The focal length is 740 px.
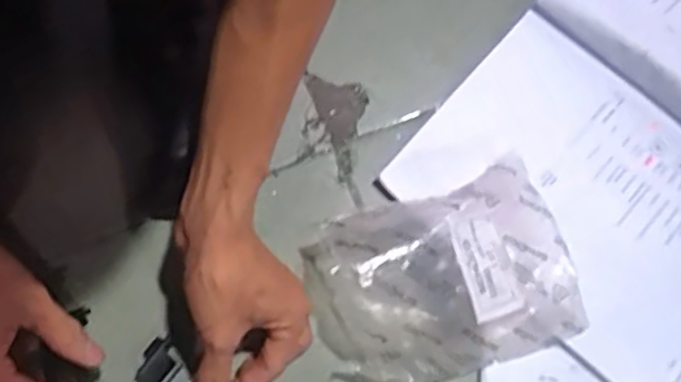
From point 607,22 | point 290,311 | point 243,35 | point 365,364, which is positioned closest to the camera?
point 243,35

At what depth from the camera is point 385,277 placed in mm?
466

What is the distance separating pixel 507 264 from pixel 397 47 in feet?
0.650

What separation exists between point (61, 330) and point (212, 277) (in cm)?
10.3

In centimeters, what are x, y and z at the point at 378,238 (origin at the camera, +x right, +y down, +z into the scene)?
(2.4, 3.0, 47.5)

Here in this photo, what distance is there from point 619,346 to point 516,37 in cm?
23.9

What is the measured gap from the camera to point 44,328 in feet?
1.429

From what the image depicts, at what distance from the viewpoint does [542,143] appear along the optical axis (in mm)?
558

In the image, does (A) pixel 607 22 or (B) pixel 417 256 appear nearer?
(B) pixel 417 256

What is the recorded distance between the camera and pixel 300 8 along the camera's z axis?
1.261ft

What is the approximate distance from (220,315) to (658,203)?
32.7 cm

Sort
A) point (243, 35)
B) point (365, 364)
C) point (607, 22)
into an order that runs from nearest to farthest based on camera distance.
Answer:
point (243, 35) < point (365, 364) < point (607, 22)

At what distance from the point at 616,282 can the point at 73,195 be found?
1.310 feet

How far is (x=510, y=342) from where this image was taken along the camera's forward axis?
0.514 m

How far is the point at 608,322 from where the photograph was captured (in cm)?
51.6

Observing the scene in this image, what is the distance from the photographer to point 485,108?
56.5 cm

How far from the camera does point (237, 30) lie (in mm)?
397

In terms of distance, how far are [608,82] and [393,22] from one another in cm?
16.9

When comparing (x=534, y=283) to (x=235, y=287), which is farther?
(x=534, y=283)

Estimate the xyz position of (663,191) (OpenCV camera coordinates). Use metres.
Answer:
(0.233, 0.000, 0.545)

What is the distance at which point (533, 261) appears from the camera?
1.598 ft

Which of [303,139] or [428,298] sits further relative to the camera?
[303,139]

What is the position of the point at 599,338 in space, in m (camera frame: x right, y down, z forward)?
(0.177, 0.101, 0.515)
